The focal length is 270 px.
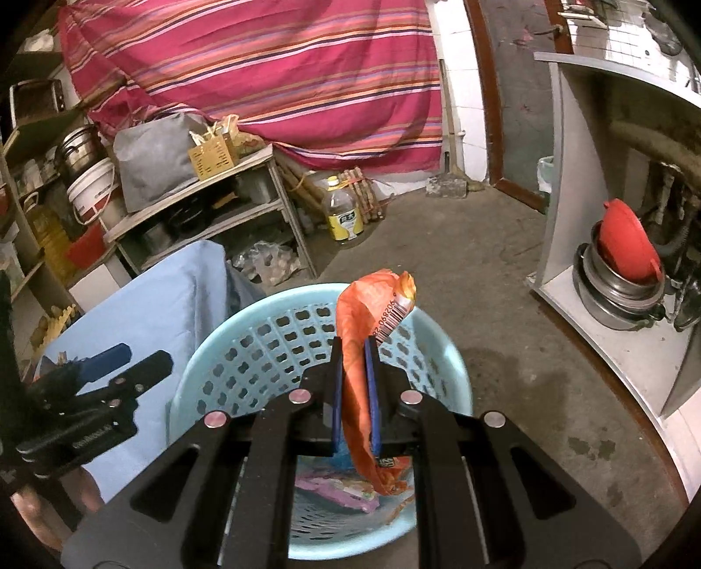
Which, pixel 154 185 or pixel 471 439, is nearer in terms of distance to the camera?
pixel 471 439

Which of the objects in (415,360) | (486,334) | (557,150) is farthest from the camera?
(486,334)

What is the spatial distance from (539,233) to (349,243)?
928 mm

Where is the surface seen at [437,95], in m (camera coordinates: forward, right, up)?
(1.189, 0.486, 1.022)

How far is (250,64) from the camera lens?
34.12 inches

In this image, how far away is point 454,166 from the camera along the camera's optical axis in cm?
149.7

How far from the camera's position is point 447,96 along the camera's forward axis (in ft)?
4.05

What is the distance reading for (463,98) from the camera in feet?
4.00

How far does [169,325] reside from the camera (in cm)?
32.2

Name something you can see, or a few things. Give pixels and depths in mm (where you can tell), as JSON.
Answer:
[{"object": "red lid", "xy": [622, 263]}, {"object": "orange snack wrapper", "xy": [373, 307], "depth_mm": 140}, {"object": "light blue perforated basket", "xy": [246, 350], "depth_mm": 276}]

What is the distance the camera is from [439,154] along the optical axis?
1.42 meters

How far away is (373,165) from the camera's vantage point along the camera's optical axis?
1358 mm

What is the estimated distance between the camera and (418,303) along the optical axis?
919 millimetres

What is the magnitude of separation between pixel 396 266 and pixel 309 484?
91.0 cm

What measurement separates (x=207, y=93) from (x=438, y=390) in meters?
1.37

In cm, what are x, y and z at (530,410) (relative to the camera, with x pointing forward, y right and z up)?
(52.0, 46.3, -33.7)

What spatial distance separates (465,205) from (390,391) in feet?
4.82

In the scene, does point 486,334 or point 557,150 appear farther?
point 486,334
